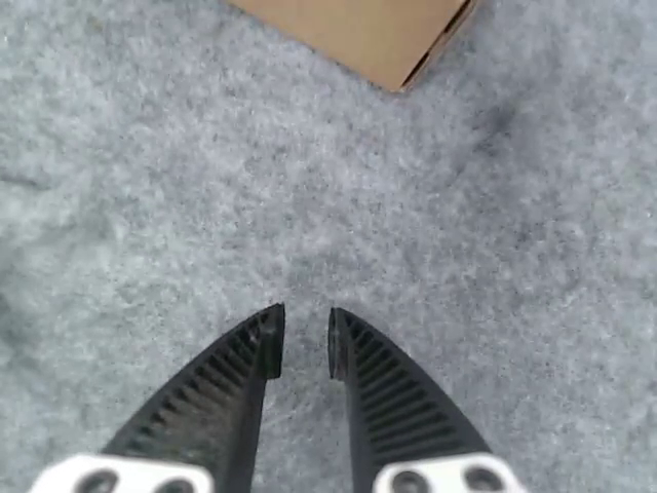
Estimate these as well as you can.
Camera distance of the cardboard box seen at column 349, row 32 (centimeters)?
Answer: About 12.7cm from the camera.
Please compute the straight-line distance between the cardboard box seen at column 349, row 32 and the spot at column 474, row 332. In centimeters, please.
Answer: roughly 9.6cm
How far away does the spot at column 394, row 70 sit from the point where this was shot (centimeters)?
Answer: I'd estimate 13.3cm.
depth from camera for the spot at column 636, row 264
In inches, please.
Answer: Depth: 6.1in.
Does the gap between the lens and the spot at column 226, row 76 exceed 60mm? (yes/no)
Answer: Yes
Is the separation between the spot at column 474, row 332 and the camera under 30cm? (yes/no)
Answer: Yes
